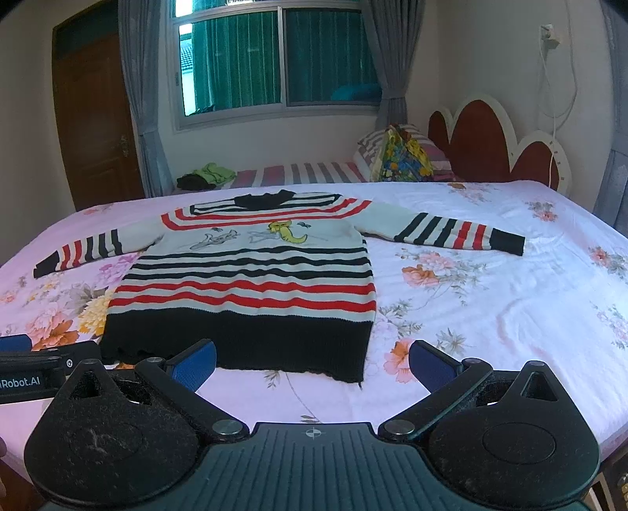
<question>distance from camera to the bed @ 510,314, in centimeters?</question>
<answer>34.0 centimeters.</answer>
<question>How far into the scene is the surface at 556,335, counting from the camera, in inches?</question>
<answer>11.6 inches.</answer>
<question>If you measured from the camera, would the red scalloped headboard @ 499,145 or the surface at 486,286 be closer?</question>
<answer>The surface at 486,286.</answer>
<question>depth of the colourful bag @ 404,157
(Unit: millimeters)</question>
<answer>1480 millimeters.</answer>
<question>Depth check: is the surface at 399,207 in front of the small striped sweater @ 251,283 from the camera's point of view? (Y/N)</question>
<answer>N.</answer>
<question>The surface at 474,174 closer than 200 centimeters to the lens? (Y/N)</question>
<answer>Y.</answer>
